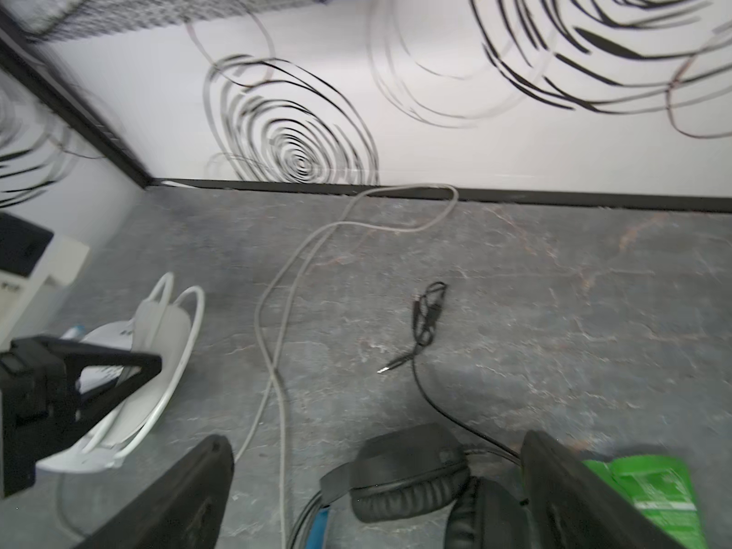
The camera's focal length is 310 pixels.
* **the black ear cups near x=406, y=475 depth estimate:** 22 cm
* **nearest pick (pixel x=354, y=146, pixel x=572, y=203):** pixel x=572, y=203
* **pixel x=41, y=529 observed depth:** 39 cm
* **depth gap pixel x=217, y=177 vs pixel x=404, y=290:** 27 cm
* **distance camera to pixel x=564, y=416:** 29 cm
